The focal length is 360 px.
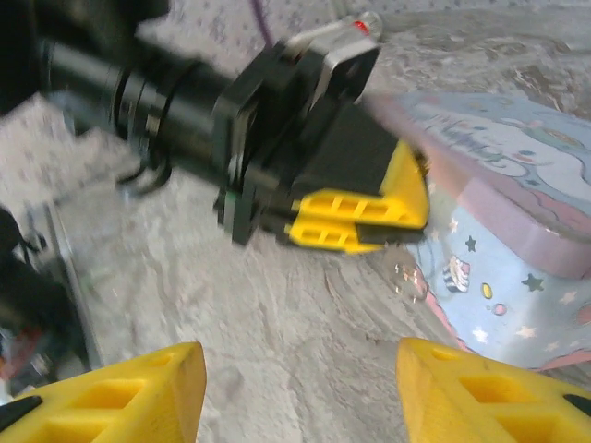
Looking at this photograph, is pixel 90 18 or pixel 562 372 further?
pixel 562 372

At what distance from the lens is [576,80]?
36.1 cm

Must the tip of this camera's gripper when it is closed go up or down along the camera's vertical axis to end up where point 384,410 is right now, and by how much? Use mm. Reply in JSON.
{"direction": "down", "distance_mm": 76}

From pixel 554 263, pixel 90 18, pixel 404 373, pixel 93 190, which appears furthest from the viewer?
pixel 93 190

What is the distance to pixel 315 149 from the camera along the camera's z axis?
0.514ft

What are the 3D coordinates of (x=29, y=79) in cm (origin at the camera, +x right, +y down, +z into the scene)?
(-13.1, -6.9, 17.4)

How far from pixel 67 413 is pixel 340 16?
36.60 inches

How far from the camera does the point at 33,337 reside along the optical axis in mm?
355

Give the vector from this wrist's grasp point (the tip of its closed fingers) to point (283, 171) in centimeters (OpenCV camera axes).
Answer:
(-0.7, -5.7, 5.8)

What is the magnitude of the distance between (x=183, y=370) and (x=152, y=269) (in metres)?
0.332

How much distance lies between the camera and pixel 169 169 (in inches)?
6.90

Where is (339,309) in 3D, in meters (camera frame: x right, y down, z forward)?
(0.032, 0.066, 0.270)

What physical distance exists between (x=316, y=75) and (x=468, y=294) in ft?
0.390

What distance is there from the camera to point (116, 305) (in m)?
0.365

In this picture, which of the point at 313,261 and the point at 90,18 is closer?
the point at 90,18

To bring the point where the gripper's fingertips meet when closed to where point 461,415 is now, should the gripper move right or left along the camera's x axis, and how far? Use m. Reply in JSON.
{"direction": "right", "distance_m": 0.026}

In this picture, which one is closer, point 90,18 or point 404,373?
point 404,373

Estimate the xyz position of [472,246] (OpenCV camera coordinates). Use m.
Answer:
(0.074, 0.010, 0.151)

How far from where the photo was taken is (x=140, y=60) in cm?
16.5

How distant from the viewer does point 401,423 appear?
20.3 centimetres

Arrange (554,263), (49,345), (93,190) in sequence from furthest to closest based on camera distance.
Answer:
(93,190)
(49,345)
(554,263)

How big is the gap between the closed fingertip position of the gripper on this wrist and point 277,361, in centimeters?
17.8

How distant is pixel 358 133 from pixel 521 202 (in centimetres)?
7.3

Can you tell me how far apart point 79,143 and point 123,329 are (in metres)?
0.434

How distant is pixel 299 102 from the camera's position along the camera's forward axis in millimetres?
167

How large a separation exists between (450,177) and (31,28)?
20.1 cm

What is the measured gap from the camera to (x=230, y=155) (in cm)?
15.3
